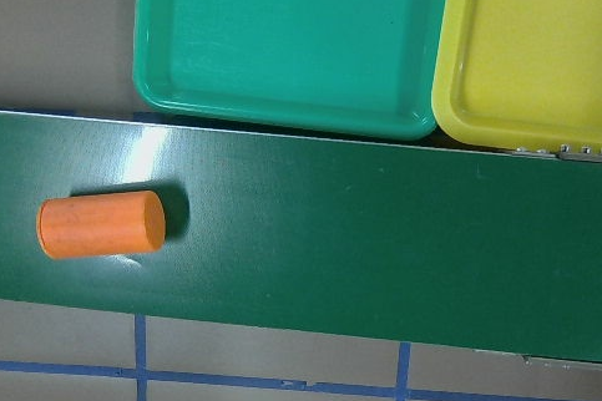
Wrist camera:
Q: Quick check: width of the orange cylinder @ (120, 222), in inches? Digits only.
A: 1.7
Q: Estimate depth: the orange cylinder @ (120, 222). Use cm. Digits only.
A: 42.0
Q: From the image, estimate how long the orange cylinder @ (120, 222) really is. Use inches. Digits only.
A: 3.6
